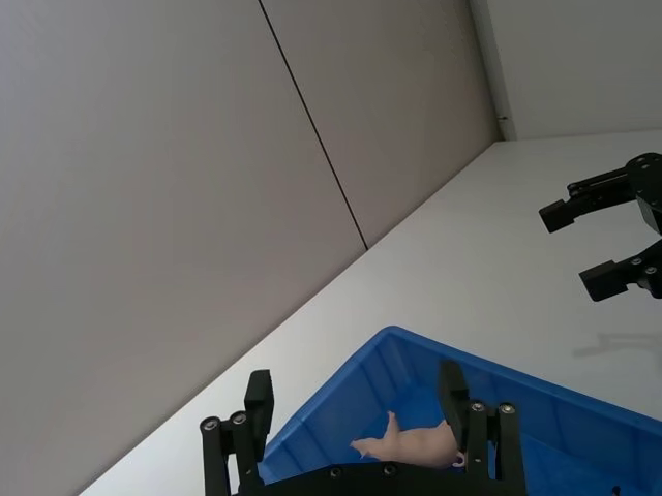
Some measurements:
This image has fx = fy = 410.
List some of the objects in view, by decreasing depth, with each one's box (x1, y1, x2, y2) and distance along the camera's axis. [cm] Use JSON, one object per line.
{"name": "pink toy pig", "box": [351, 411, 465, 469], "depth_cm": 32.0}
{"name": "blue plastic bin", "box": [261, 327, 662, 496], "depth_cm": 28.8}

